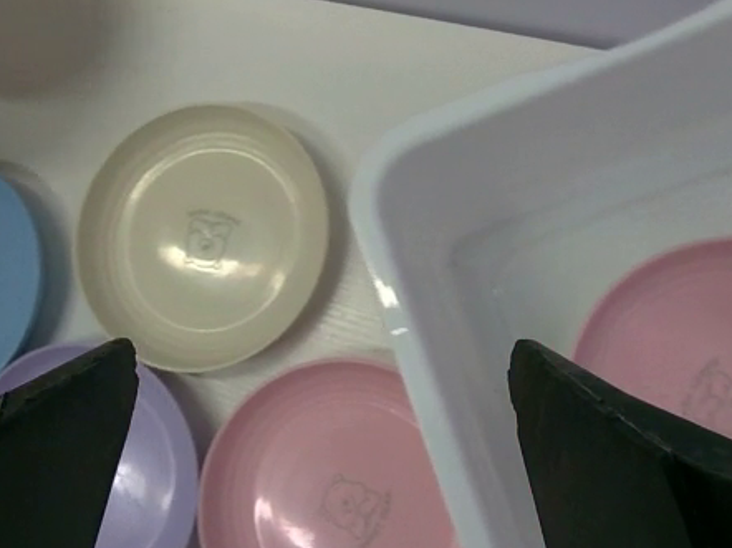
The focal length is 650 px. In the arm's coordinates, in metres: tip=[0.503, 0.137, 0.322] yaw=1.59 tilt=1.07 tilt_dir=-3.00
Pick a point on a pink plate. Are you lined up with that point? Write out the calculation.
Pink plate: at (327, 535)
Where the gripper would land, going straight down: (411, 371)
Offset right in the picture ≈ -0.079 m
Offset up in the picture ≈ -0.105 m
Picture right, in the arm's axes = (cos(yaw), sin(yaw)) = (cos(1.59), sin(1.59)) = (-0.019, 1.000)
Picture up, in the arm's axes = (-sin(yaw), cos(yaw)) = (-1.000, -0.019)
Move = offset right · picture right + offset up · picture up = -0.079 · (-0.019, 1.000) + (-0.105) · (-1.000, -0.019) = (0.107, -0.077) m
New position = tip + move = (0.503, 0.137) + (0.107, -0.077) = (0.610, 0.060) m
Distance to move = √(0.107² + (-0.077)²) = 0.132 m
Lined up (within 0.02 m)? 0.132 ≥ 0.02, so no
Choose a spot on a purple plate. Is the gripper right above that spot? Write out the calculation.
Purple plate: at (148, 523)
Where the gripper would land, going straight down: (411, 371)
Offset right in the picture ≈ -0.211 m
Offset up in the picture ≈ -0.103 m
Picture right, in the arm's axes = (cos(yaw), sin(yaw)) = (cos(1.59), sin(1.59)) = (-0.019, 1.000)
Picture up, in the arm's axes = (-sin(yaw), cos(yaw)) = (-1.000, -0.019)
Move = offset right · picture right + offset up · picture up = -0.211 · (-0.019, 1.000) + (-0.103) · (-1.000, -0.019) = (0.107, -0.209) m
New position = tip + move = (0.503, 0.137) + (0.107, -0.209) = (0.610, -0.072) m
Distance to move = √(0.107² + (-0.209)²) = 0.235 m
Lined up (within 0.02 m)? 0.235 ≥ 0.02, so no
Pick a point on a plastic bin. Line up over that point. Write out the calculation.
Plastic bin: at (512, 201)
Where the gripper would land, going straight down: (411, 371)
Offset right in the picture ≈ 0.052 m
Offset up in the picture ≈ 0.113 m
Picture right, in the arm's axes = (cos(yaw), sin(yaw)) = (cos(1.59), sin(1.59)) = (-0.019, 1.000)
Picture up, in the arm's axes = (-sin(yaw), cos(yaw)) = (-1.000, -0.019)
Move = offset right · picture right + offset up · picture up = 0.052 · (-0.019, 1.000) + 0.113 · (-1.000, -0.019) = (-0.114, 0.050) m
New position = tip + move = (0.503, 0.137) + (-0.114, 0.050) = (0.389, 0.187) m
Distance to move = √((-0.114)² + 0.050²) = 0.124 m
Lined up to begin with (within 0.02 m)? 0.124 ≥ 0.02, so no
